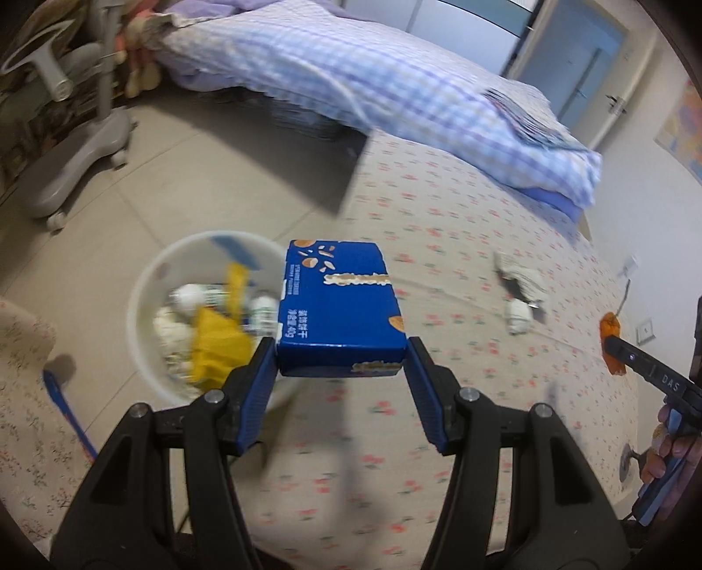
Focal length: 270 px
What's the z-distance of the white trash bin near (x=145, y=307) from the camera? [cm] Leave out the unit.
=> 21.3
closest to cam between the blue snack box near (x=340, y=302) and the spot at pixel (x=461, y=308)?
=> blue snack box near (x=340, y=302)
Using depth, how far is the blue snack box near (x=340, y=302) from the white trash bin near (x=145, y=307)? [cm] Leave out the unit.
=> 20.8
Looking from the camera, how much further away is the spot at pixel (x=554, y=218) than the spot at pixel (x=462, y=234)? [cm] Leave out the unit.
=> 10.3
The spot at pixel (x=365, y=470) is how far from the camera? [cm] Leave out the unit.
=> 17.0
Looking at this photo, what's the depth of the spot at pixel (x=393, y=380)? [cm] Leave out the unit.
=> 21.5
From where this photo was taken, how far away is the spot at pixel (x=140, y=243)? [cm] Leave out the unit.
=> 55.2
